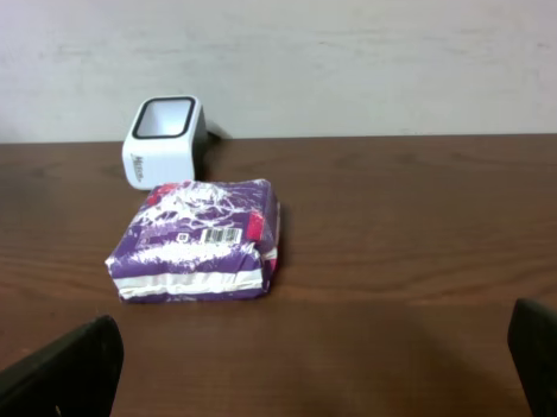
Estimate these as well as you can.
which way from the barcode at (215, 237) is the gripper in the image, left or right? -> right
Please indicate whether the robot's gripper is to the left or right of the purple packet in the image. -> right
